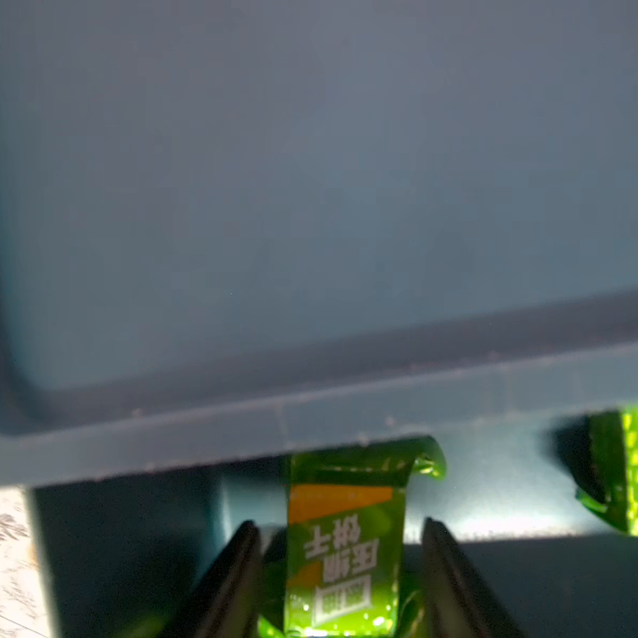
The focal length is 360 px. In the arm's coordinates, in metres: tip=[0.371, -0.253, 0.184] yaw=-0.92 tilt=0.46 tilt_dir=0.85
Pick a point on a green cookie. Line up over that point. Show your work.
Green cookie: at (344, 556)
Going straight down, the gripper lands at: (346, 533)
Error right in the image ≈ 0.001 m
Error up in the image ≈ 0.002 m
Image right, in the arm's axes = (cos(yaw), sin(yaw)) = (cos(-0.92), sin(-0.92)) = (0.606, -0.796)
Image up, in the arm's axes = (-sin(yaw), cos(yaw)) = (0.796, 0.606)
Move = error right × image right + error up × image up = 0.001 × (0.606, -0.796) + 0.002 × (0.796, 0.606) = (0.002, 0.000) m
Target = tip + move = (0.371, -0.253) + (0.002, 0.000) = (0.373, -0.253) m
Length of the move = √(0.002² + 0.000²) = 0.002 m
Lined up before the move (within 0.02 m)? 0.002 < 0.02, so yes
